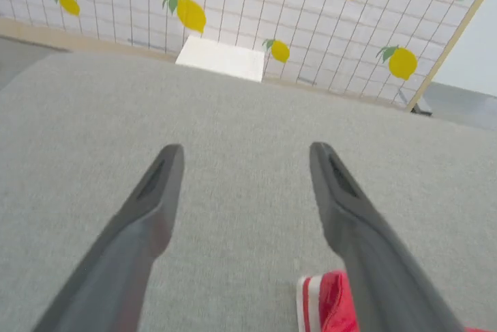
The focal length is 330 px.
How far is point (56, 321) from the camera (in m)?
0.06
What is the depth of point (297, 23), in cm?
87.6
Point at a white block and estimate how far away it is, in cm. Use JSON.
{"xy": [224, 59], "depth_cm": 89.0}
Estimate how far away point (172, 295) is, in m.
0.22
